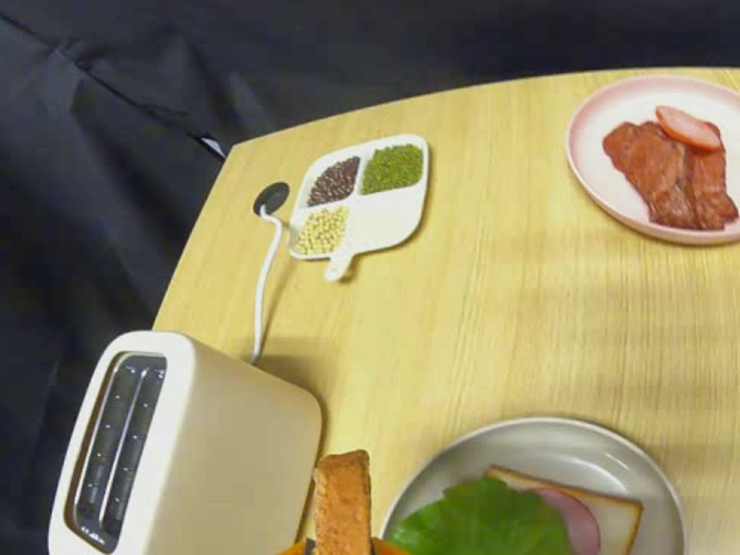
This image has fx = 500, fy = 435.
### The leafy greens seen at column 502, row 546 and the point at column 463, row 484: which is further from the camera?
The point at column 463, row 484

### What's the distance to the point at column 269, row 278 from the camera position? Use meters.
Around 0.524 meters

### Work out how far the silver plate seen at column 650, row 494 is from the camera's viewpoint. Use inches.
Around 9.4 inches

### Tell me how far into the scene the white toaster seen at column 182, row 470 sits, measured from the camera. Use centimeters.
Around 24.8 centimeters

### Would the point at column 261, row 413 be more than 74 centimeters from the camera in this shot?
No

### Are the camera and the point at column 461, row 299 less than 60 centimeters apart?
Yes

